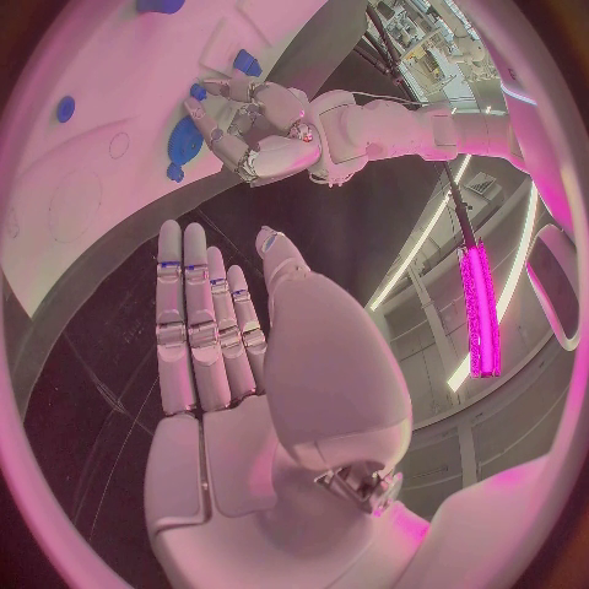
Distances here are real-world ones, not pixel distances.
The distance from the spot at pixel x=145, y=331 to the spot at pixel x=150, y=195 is 2 feet.
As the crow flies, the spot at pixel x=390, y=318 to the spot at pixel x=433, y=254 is 4 feet.
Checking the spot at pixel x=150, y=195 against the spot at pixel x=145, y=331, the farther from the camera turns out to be the spot at pixel x=145, y=331.
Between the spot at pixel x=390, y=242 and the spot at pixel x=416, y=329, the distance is 6 feet.
